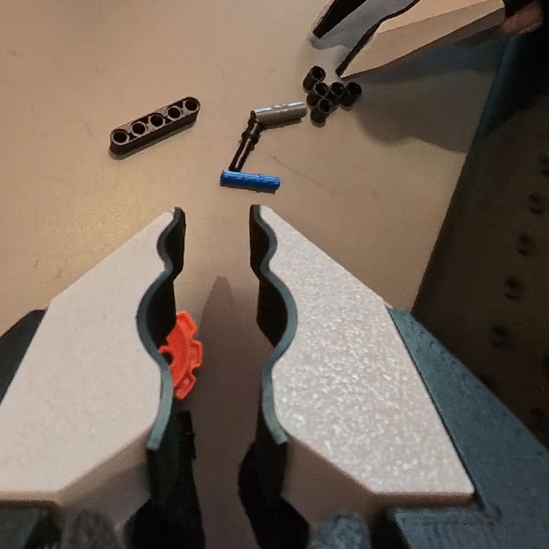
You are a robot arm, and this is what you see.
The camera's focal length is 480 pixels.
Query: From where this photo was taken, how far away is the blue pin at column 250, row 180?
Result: ~192 millimetres
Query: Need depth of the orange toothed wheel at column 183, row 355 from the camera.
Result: ~158 millimetres
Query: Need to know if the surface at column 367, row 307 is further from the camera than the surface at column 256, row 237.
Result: No
